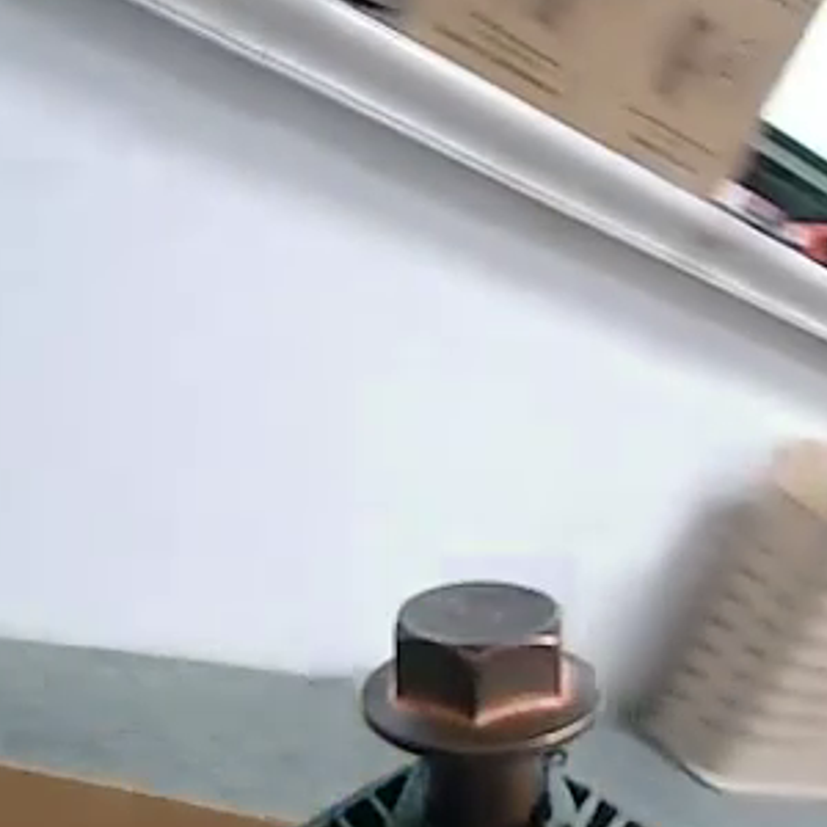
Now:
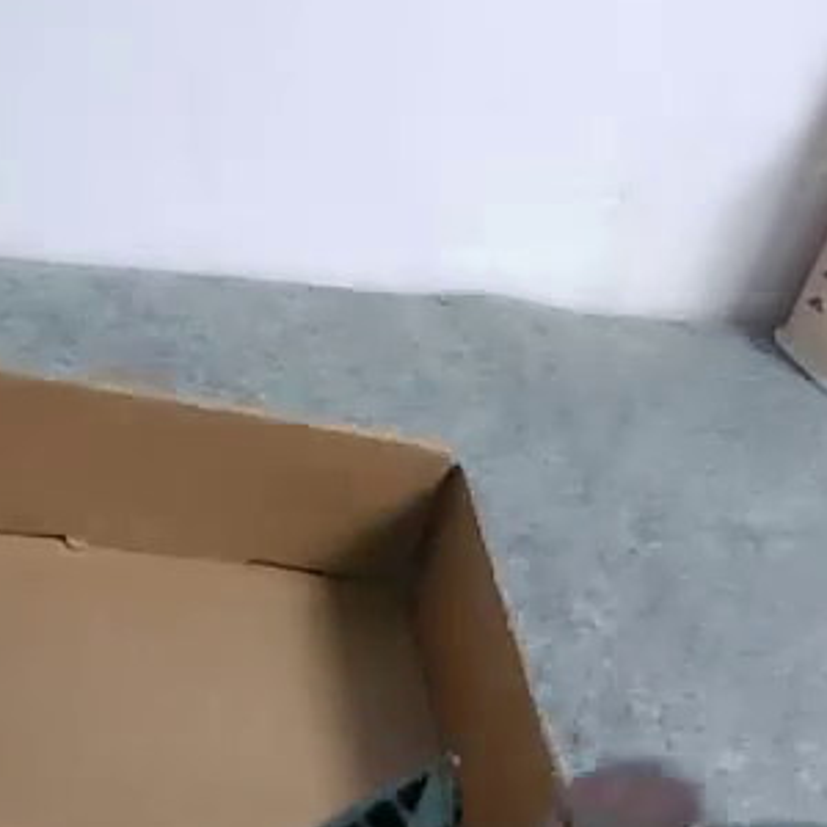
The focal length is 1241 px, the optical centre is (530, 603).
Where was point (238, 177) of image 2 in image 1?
[159, 564]
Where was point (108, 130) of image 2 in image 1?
[43, 520]
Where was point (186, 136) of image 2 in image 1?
[115, 528]
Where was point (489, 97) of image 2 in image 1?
[395, 508]
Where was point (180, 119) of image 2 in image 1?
[112, 514]
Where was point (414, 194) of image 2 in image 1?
[321, 585]
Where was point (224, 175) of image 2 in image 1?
[146, 561]
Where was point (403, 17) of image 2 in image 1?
[325, 441]
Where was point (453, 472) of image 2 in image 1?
out of view
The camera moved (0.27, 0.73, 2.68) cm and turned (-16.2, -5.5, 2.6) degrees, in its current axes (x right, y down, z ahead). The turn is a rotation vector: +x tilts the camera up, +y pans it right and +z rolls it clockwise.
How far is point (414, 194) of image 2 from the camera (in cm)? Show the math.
Match in image 1: (321, 585)
Lens distortion: small
With the camera's turn undone = (321, 585) rotated by (16.2, 5.5, -2.6) degrees = (427, 232)
Parallax in y = 232 - 194 = 38 px
Pixels from centre = 232 - 603 = -371 px
Depth = (focal length · move down - pixels from centre · move ahead) / parallax = (1241 · 0.73 - (-371) · 2.68) / 38 = (905.93 - (-994.28)) / 38 = 1900.21 / 38 = 50.0 cm
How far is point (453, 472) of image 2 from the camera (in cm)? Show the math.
Match in image 1: out of view, so can't triangulate
Estimated depth ≈ 35.9 cm
